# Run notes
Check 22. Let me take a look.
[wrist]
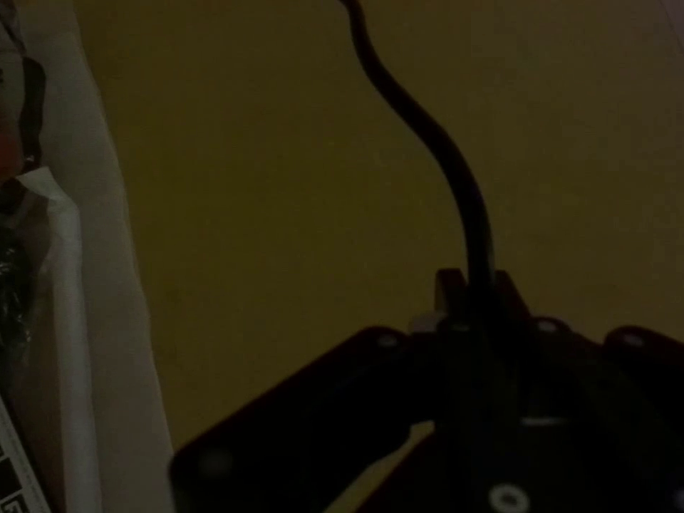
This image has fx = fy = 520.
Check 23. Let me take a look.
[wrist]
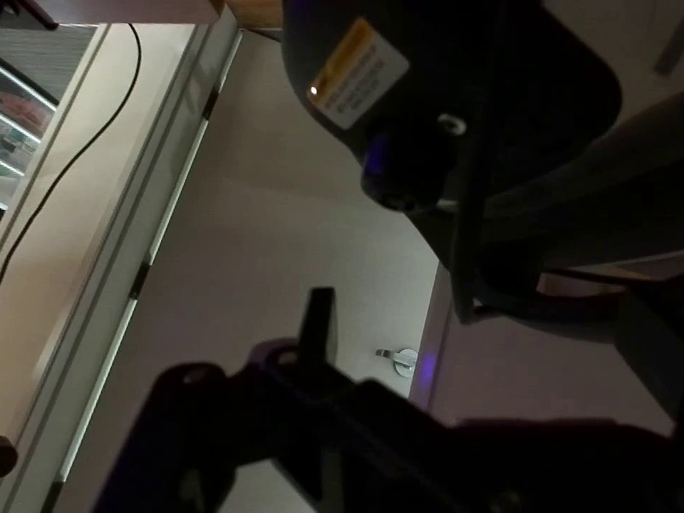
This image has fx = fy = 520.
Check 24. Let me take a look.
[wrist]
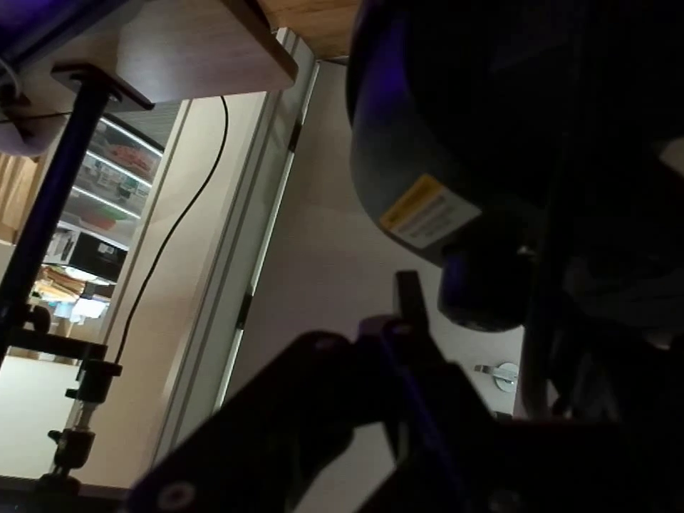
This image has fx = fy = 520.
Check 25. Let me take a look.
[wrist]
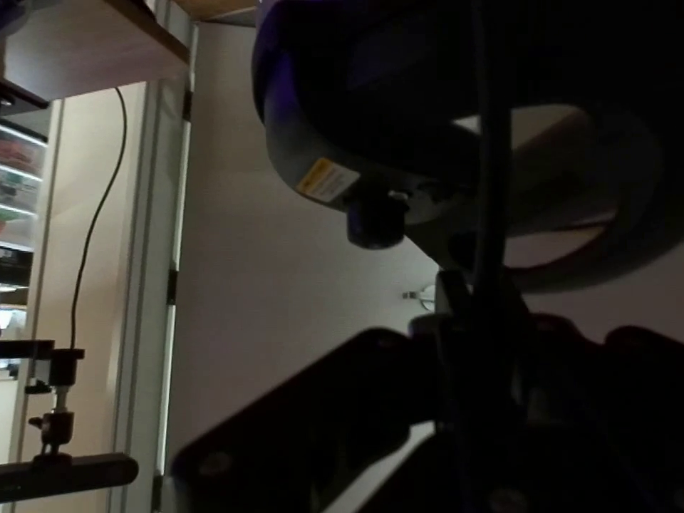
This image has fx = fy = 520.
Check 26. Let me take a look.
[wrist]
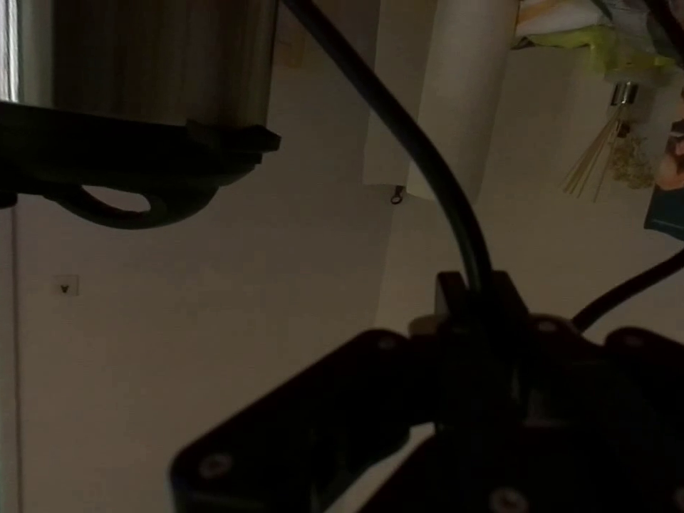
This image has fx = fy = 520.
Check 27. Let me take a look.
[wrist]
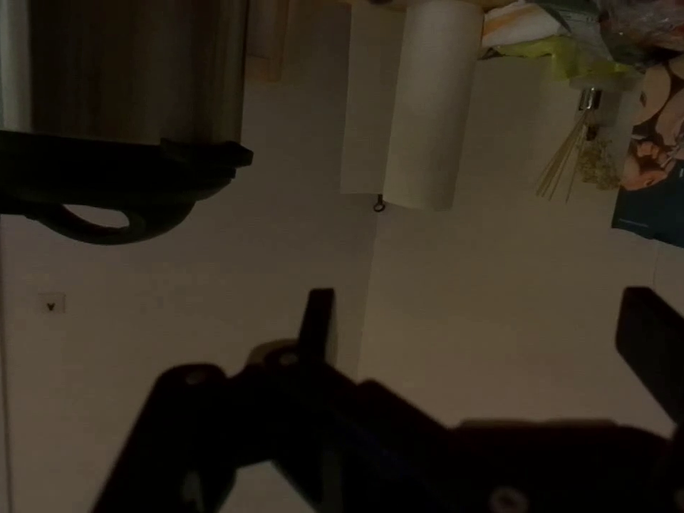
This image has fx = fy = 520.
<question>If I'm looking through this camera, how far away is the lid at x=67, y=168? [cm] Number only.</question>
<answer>35.6</answer>
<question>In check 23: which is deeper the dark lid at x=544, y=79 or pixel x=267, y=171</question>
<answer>pixel x=267, y=171</answer>
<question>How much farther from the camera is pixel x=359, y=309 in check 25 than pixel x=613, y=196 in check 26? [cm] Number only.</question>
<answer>89.2</answer>
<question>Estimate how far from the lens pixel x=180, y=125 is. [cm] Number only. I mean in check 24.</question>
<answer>185.9</answer>
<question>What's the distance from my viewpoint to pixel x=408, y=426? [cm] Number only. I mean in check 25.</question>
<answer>12.5</answer>
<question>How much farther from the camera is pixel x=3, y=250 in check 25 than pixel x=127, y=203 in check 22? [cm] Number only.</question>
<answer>233.8</answer>
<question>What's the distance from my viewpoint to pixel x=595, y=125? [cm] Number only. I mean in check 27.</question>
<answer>80.3</answer>
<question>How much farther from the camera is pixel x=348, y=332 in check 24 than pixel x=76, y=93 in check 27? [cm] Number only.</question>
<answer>125.5</answer>
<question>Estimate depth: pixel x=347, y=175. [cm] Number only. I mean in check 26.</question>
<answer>159.7</answer>
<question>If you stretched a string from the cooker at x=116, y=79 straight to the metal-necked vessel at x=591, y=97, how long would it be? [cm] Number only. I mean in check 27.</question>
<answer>69.6</answer>
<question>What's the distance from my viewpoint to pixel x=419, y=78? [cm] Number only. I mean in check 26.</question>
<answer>77.7</answer>
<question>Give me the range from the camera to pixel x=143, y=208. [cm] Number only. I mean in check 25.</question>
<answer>161.2</answer>
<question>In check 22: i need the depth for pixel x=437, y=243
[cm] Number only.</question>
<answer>31.1</answer>
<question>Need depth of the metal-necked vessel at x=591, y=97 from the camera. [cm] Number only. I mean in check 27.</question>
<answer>78.3</answer>
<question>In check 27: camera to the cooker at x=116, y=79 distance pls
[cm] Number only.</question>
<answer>35.4</answer>
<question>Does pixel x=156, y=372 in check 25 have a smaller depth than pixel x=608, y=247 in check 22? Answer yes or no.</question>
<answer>no</answer>
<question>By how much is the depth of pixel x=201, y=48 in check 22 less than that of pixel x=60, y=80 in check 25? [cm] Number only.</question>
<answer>23.8</answer>
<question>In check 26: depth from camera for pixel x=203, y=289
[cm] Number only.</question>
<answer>155.4</answer>
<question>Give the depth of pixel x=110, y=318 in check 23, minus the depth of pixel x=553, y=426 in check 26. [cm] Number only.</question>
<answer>143.5</answer>
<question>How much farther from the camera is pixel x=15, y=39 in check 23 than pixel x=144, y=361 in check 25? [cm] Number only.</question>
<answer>74.1</answer>
